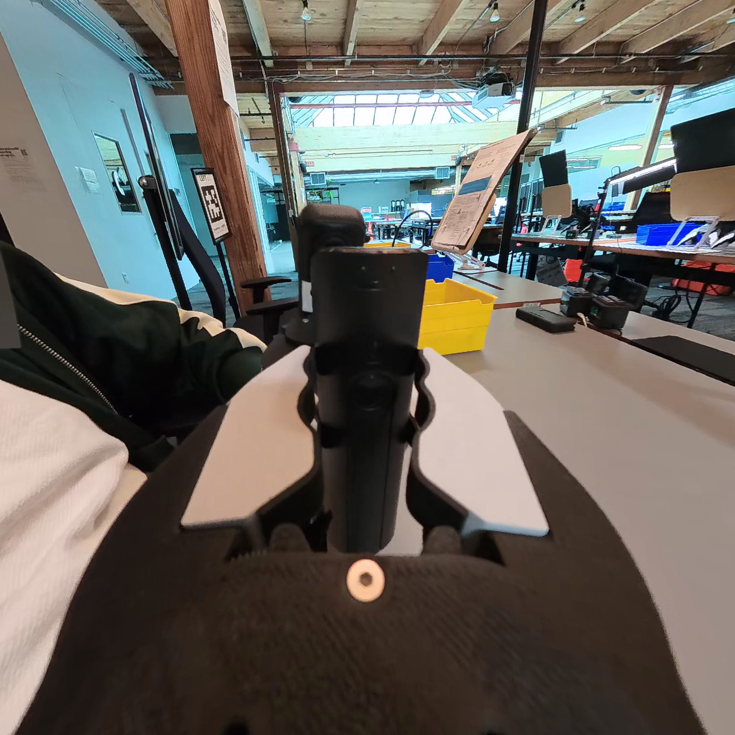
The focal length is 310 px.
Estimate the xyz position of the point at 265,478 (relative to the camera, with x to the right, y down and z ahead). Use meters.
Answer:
(-0.024, 0.026, 0.071)

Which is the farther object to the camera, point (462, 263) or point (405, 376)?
point (462, 263)

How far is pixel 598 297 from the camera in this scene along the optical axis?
0.68m

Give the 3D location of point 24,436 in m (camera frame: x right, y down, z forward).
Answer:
(-0.230, 0.046, 0.207)

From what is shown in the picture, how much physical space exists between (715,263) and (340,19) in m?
5.32

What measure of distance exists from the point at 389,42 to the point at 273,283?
218.85 inches

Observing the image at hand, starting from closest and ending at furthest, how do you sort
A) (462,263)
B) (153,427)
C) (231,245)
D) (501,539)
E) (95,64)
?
(501,539) → (153,427) → (462,263) → (231,245) → (95,64)

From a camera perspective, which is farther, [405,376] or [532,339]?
[532,339]

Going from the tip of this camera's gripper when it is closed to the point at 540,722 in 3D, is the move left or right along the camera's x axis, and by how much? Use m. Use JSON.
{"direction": "right", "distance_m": 0.022}

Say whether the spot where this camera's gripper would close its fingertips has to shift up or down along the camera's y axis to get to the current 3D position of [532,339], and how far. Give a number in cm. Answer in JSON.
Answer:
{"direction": "up", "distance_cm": 5.0}

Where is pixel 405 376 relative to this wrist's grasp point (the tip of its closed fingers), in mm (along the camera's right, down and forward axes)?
(17, 11, -10)

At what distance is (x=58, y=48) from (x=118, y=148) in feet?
2.91

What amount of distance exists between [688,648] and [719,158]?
6.957 ft

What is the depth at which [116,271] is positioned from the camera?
3.53 metres

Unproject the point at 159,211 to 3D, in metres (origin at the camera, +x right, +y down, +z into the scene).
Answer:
(-0.479, -0.359, 0.711)

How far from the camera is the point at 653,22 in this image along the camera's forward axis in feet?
14.90

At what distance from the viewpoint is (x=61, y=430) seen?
228 millimetres

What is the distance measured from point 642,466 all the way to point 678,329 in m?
0.52

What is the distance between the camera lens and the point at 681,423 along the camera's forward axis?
14.72 inches

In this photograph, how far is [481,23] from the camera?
14.377ft

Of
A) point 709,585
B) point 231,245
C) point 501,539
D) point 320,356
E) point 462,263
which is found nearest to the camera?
point 501,539

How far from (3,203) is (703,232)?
5352 mm

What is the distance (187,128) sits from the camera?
4874 millimetres

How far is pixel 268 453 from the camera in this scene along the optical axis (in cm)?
7.8

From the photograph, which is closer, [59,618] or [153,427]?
[59,618]

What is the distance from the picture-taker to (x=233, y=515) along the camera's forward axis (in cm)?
6.4

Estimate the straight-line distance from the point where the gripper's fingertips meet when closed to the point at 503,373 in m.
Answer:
0.43
